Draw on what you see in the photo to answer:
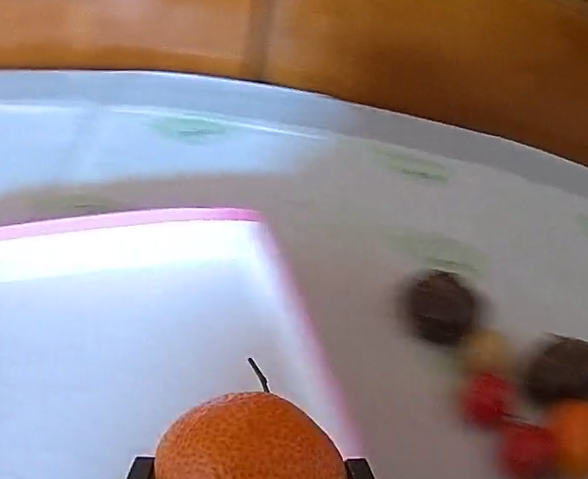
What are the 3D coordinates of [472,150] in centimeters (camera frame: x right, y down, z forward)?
(15.5, -8.1, 44.2)

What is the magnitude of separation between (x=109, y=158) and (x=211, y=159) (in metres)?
0.068

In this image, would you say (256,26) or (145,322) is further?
(256,26)

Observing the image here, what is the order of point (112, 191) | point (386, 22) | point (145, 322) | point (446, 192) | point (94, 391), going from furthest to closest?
1. point (386, 22)
2. point (446, 192)
3. point (112, 191)
4. point (145, 322)
5. point (94, 391)

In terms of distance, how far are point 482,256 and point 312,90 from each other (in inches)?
9.18

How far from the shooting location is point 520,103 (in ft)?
1.574

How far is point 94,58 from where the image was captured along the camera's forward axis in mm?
450

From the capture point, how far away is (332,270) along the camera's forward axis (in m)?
0.293

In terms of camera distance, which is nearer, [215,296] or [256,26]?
[215,296]

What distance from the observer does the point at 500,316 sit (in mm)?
297

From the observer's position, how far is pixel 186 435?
0.313 feet

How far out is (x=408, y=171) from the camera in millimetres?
391

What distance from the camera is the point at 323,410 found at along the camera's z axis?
0.191 meters

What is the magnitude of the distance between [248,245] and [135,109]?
191 millimetres

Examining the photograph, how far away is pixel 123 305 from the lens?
0.779 ft

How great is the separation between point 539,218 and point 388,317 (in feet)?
0.637

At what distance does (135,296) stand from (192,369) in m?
0.050

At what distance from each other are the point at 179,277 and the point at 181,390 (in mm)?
65

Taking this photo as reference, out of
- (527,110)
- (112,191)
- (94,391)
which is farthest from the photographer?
(527,110)

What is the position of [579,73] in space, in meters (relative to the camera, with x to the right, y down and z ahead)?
(0.280, -0.173, 0.453)

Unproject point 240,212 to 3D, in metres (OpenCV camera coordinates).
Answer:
(-0.026, -0.014, 0.261)

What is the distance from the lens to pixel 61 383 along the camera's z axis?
0.199 m

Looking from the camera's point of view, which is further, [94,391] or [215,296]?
[215,296]
